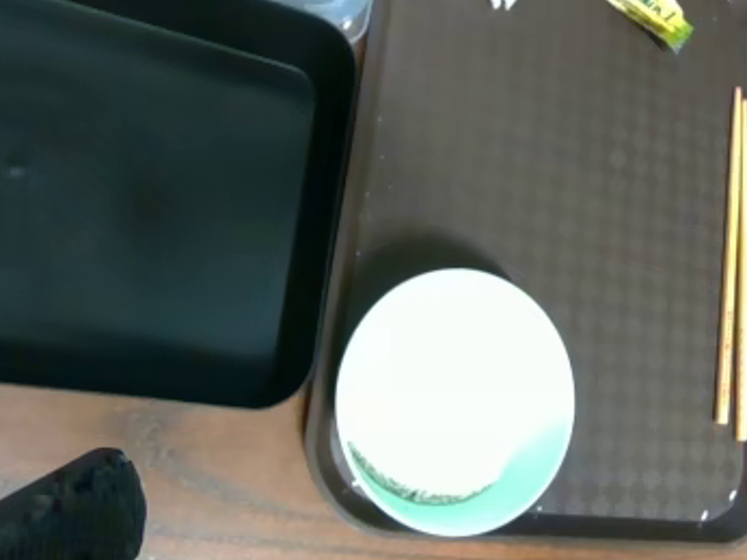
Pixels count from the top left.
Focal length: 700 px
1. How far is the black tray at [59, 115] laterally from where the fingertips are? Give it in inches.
Left: 7.2 in
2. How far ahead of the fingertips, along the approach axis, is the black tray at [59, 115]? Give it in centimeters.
23.4 cm
